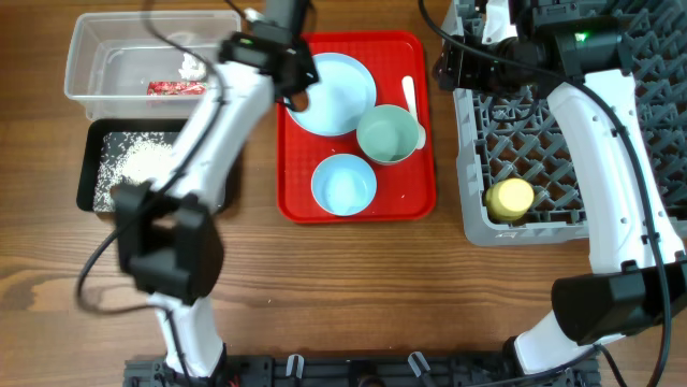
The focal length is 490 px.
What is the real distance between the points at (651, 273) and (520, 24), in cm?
29.1
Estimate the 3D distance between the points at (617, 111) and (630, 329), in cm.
20.9
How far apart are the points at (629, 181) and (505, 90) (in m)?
0.247
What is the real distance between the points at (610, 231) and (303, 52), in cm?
49.6
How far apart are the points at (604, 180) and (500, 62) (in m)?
0.206
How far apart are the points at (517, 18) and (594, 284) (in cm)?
28.8
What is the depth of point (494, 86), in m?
0.614
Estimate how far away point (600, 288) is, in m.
0.420
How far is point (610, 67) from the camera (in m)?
0.445
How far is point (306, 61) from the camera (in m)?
0.744
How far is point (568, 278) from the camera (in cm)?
47.5
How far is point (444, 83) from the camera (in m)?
0.639
